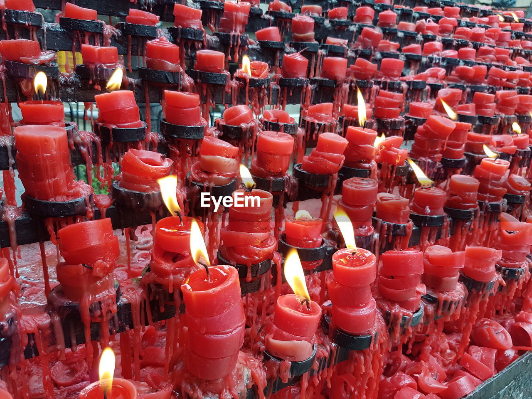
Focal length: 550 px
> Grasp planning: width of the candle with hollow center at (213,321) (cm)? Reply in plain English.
Side to side, the width of the candle with hollow center at (213,321) is about 5.1 centimetres.
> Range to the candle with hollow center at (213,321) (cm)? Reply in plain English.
From the lens, the candle with hollow center at (213,321) is about 46.4 centimetres away.
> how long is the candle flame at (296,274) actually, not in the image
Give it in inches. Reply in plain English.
The longest measurement of the candle flame at (296,274) is around 2.1 inches.
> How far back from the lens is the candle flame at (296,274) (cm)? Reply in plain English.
From where the picture was taken, the candle flame at (296,274) is about 54.4 centimetres away.
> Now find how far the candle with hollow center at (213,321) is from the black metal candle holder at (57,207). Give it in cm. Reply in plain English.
Measured in 3D, the distance from the black metal candle holder at (57,207) to the candle with hollow center at (213,321) is 20.5 centimetres.
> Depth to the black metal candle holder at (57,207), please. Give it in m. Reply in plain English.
In camera coordinates, the black metal candle holder at (57,207) has a depth of 0.543 metres.
